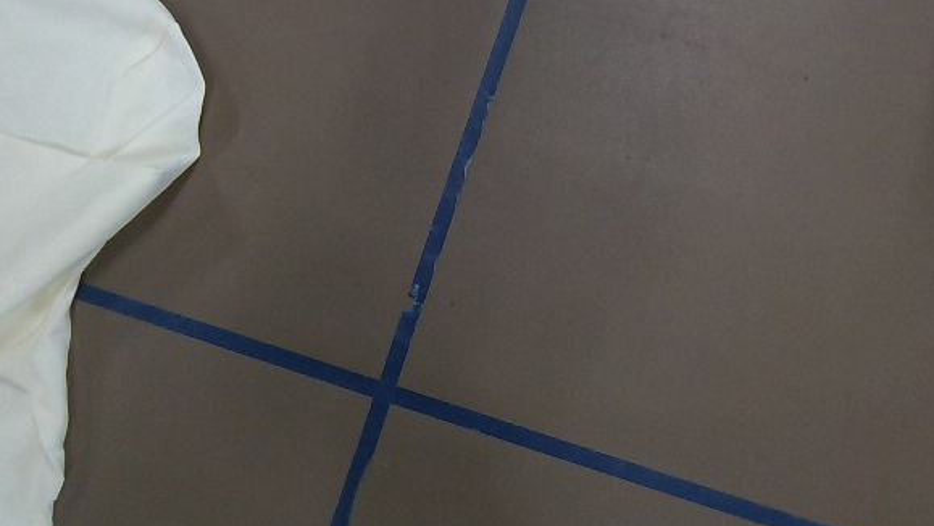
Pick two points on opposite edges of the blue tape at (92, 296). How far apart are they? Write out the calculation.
True span ≈ 17.9 cm
Edges: (77, 290), (375, 388)
Span in pixels = √((375 − 77)² + (388 − 290)²) = 314 px
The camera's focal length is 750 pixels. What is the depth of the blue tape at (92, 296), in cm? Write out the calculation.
Depth = focal length × true span ÷ span in pixels = 750 × 17.9 ÷ 314 = 42.8 cm
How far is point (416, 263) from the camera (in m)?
0.422
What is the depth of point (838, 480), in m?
0.400
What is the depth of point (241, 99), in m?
0.439
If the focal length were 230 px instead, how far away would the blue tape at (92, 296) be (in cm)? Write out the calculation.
Depth = focal length × true span ÷ span in pixels = 230 × 17.9 ÷ 314 = 13.1 cm
